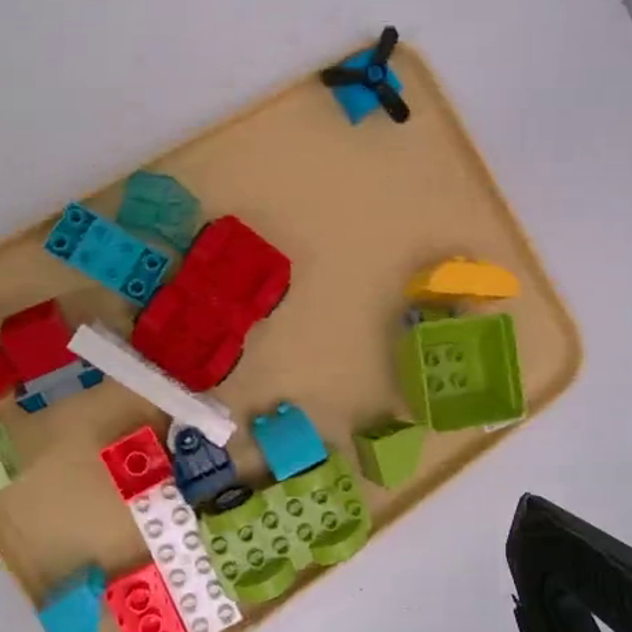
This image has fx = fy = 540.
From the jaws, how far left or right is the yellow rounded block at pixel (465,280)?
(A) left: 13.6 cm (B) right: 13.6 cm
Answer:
B
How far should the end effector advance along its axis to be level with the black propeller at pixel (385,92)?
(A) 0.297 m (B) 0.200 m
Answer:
A
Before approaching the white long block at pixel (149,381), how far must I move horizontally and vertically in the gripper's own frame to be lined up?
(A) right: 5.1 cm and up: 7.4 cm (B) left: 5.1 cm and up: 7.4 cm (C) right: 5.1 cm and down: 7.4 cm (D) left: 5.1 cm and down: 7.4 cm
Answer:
D
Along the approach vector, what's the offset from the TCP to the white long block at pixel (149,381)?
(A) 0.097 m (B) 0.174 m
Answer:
B
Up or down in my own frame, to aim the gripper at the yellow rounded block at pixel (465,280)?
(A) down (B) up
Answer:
A
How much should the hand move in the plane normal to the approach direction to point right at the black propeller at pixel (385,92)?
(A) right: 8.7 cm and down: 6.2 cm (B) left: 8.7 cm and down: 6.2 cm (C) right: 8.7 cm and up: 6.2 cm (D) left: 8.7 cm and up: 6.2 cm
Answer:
C
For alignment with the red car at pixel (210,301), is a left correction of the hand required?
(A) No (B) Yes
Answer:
B
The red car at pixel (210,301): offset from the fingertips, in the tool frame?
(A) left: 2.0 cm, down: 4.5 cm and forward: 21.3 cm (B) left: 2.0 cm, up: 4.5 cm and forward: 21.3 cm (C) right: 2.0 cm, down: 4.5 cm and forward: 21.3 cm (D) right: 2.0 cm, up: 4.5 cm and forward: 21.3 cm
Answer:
A
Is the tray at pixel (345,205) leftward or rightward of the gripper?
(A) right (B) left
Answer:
A
